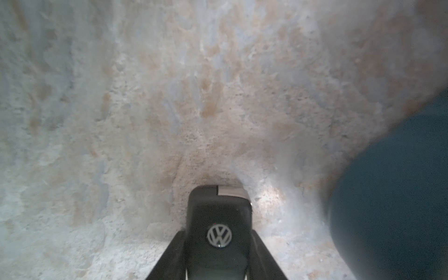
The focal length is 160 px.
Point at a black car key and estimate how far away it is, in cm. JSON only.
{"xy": [217, 247], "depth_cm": 7.3}
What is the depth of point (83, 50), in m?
0.066
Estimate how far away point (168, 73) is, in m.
0.068
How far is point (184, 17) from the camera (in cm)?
6.3
